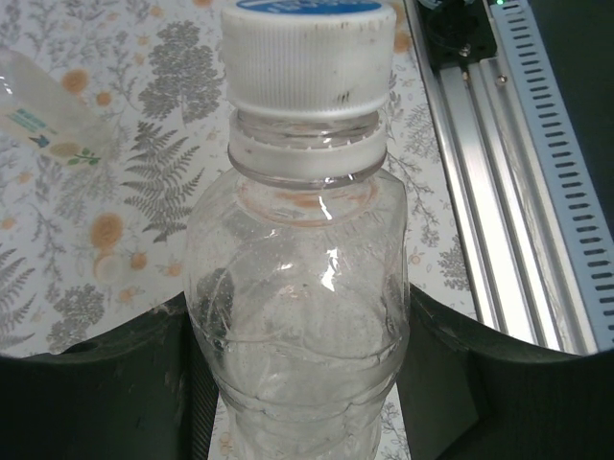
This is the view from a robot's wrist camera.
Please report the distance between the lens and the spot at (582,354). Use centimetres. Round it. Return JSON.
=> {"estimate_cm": 32}
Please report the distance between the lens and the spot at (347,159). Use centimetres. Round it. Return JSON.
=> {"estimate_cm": 7}
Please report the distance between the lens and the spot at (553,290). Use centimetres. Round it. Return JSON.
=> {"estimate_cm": 34}
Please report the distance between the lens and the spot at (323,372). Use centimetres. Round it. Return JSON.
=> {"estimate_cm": 8}
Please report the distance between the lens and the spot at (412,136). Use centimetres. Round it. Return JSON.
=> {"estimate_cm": 40}
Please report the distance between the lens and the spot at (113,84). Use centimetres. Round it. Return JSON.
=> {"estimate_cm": 47}
